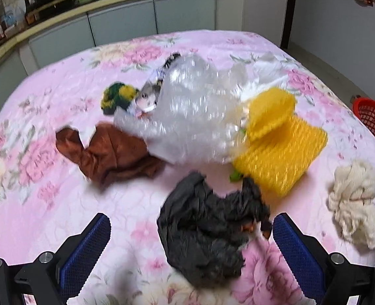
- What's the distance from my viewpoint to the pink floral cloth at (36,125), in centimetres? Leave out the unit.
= 25.3
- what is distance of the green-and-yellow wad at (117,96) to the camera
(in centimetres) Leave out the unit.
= 24.1
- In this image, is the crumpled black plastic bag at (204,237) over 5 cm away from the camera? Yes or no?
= Yes
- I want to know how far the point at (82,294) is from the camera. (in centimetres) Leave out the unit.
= 11.8
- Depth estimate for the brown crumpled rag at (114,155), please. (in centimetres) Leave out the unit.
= 16.2
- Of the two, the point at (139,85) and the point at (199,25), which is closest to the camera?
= point at (139,85)
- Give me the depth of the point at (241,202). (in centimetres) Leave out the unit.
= 11.2
